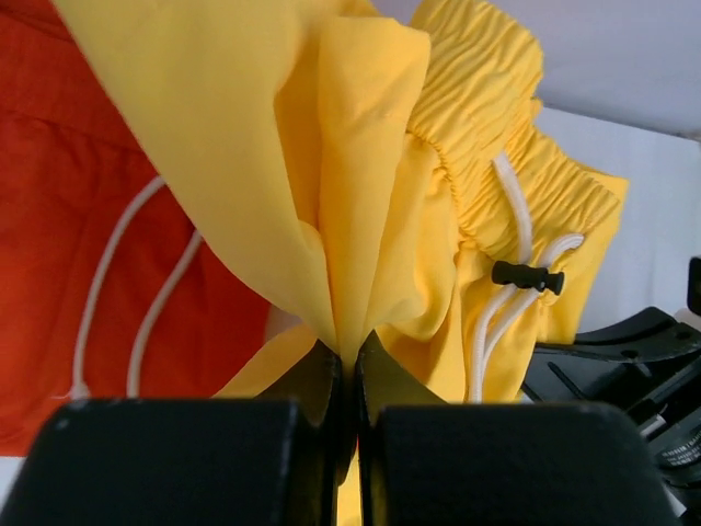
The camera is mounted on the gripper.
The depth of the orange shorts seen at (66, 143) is ten inches.
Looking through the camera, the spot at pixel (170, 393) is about eleven inches away.
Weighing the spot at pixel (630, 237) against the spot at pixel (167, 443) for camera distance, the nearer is the spot at pixel (167, 443).
